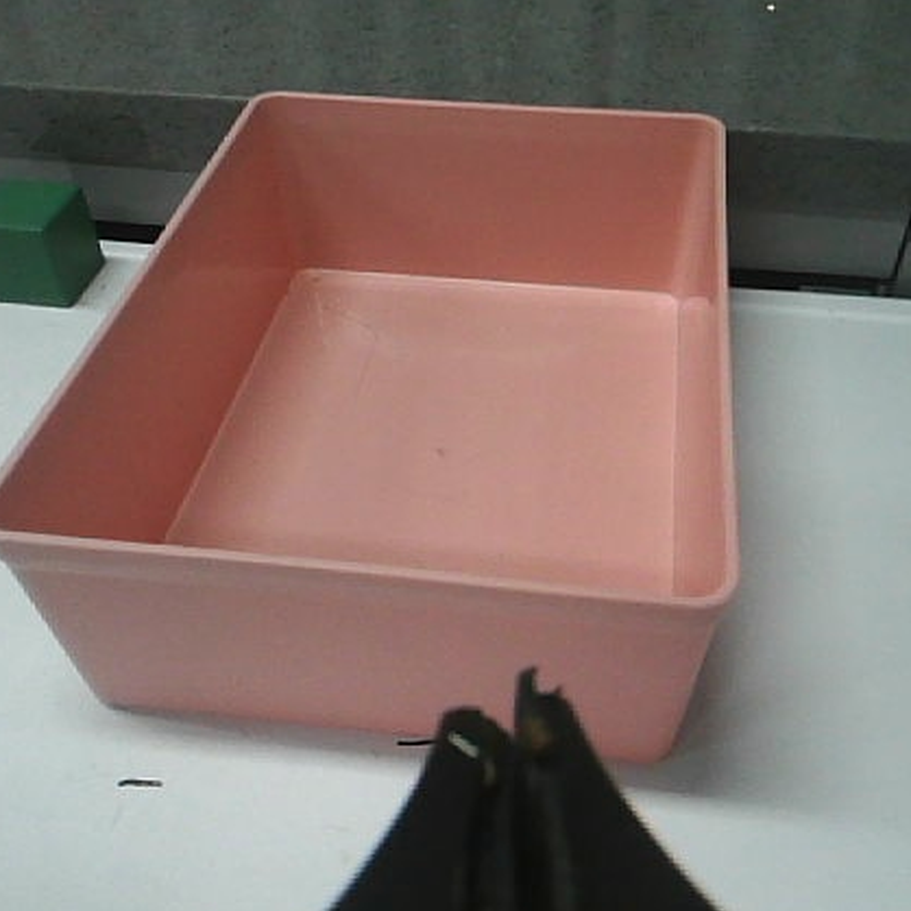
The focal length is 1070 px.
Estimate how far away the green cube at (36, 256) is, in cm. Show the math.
Physical span ≈ 7.0 cm
Edge pixels: (11, 180), (52, 304)
Apparent span = √((52 - 11)² + (304 - 180)²) = 131 px
Depth = focal length · physical span / apparent span = 1070 · 7.0 / 131 = 57.2 cm
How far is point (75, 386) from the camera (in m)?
0.39
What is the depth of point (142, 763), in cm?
39.0
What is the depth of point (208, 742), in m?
0.40
